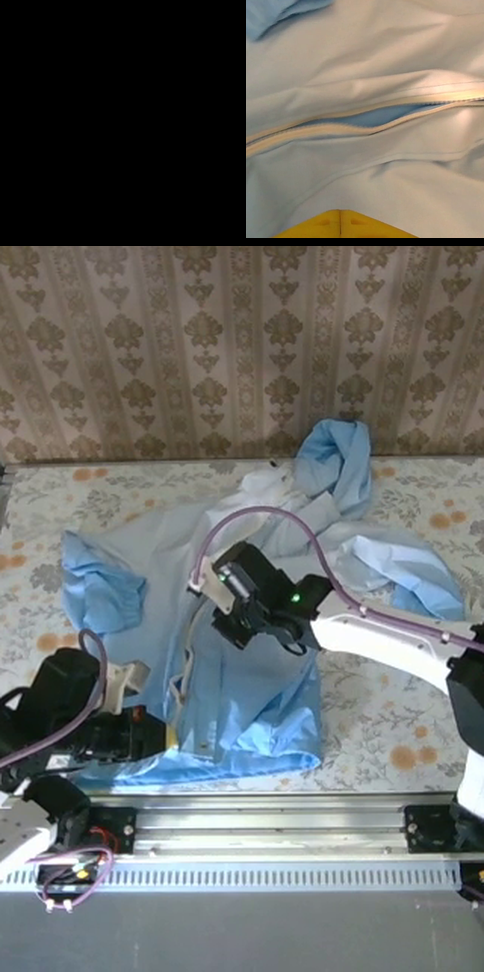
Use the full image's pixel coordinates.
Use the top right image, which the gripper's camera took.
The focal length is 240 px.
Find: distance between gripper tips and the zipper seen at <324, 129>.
The fingertips are 0.109 m from the zipper seen at <324, 129>.

